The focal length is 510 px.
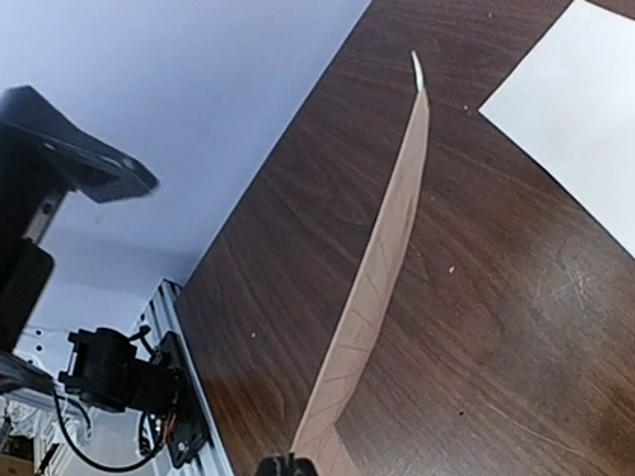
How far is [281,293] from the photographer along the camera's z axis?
0.536 m

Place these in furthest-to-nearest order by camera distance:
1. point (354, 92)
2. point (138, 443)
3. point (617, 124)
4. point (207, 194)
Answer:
point (207, 194), point (138, 443), point (354, 92), point (617, 124)

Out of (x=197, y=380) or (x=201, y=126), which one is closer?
(x=197, y=380)

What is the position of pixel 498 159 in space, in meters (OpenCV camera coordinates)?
(0.145, -0.061, 0.390)

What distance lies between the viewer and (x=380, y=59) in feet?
1.872

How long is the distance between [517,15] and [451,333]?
0.972 ft

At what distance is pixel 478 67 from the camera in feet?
1.453

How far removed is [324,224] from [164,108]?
28.7 centimetres

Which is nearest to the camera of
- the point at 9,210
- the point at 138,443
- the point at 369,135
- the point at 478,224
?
the point at 9,210

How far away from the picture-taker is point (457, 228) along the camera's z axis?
39.7 centimetres

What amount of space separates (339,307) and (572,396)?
0.232 meters

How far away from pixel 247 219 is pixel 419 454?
0.397 meters

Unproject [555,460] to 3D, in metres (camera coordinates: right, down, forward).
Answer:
(0.143, 0.133, 0.266)

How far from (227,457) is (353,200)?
292 millimetres

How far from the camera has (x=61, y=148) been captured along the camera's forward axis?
17.7cm

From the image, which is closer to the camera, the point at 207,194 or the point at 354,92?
the point at 354,92

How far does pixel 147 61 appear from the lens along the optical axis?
60.9 cm

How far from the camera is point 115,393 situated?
0.520 meters

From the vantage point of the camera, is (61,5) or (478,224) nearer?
(478,224)

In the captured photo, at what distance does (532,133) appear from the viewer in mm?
371

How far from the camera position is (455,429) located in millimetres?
326

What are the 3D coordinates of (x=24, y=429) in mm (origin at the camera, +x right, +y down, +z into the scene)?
(-660, 453, 989)

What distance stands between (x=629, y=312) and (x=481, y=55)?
0.282 meters
